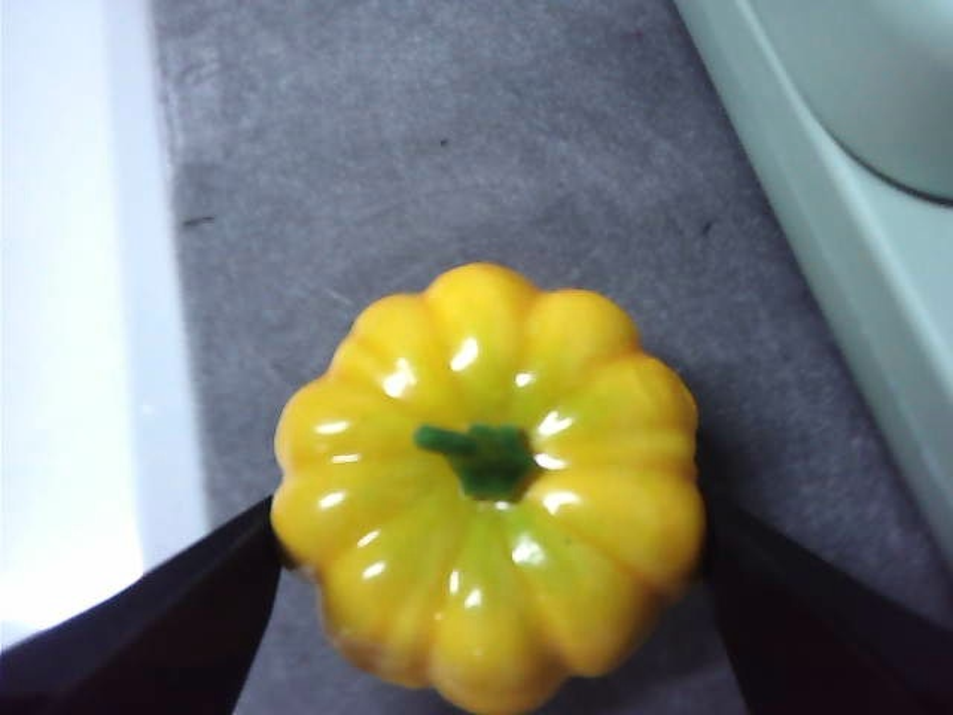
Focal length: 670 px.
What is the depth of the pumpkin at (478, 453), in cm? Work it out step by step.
Actual size ≈ 6.8 cm
Endpoints: (399, 296), (589, 675)
Size in pixels = sqrt((589 - 399)^2 + (675 - 296)^2) = 424 px
Depth = focal length * actual size / size in pixels = 670 * 6.8 / 424 = 10.7 cm
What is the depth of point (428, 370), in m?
0.109
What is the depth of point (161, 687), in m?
0.083
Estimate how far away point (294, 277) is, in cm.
18.8
